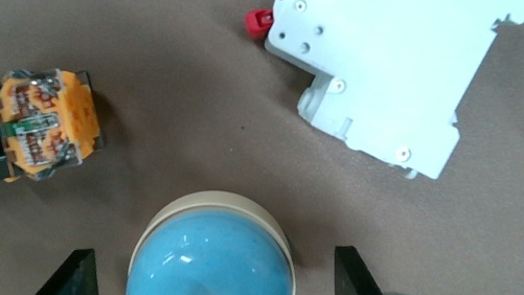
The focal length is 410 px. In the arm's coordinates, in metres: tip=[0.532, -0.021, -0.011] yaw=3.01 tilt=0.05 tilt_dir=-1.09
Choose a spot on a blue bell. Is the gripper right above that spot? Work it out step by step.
Blue bell: at (209, 281)
Spot straight below the gripper: (215, 254)
Gap right in the image ≈ 0.002 m
Gap up in the image ≈ 0.008 m (measured in the arm's xy plane; from this camera angle, the point appears below the landing spot)
Image right, in the arm's axes = (cos(yaw), sin(yaw)) = (cos(3.01), sin(3.01)) = (-0.991, 0.131)
Image up, in the arm's axes = (-sin(yaw), cos(yaw)) = (-0.131, -0.991)
Move = gap right × image right + gap up × image up = 0.002 × (-0.991, 0.131) + 0.008 × (-0.131, -0.991) = (-0.003, -0.008) m
Goal = tip + move = (0.532, -0.021) + (-0.003, -0.008) = (0.529, -0.029) m
Distance to move = √((-0.003)² + (-0.008)²) = 0.009 m
Lined up (within 0.02 m)? 0.009 < 0.02, so yes
